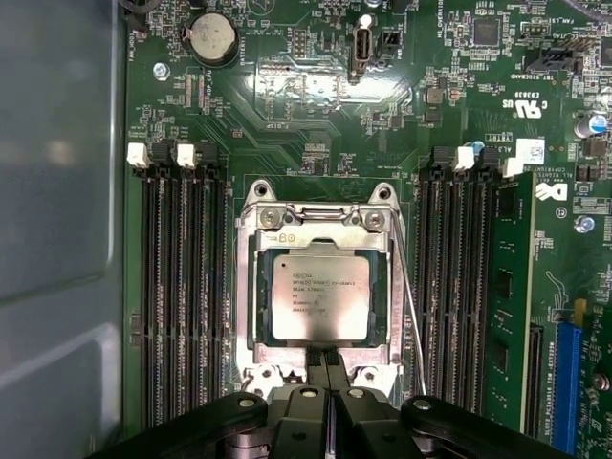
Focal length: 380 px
From the lens, the green motherboard seen at (316, 124) is about 17.3 centimetres away.
The camera is separated from the cpu seen at (320, 296) by 16.8 centimetres.
Looking through the camera, point (61, 437) is about 14.3 centimetres away.
Straight-line distance, the cpu seen at (320, 296) to the green motherboard seen at (316, 124): 7.8 centimetres.
The nearer to the camera, of point (347, 170) and point (20, 388), is point (20, 388).
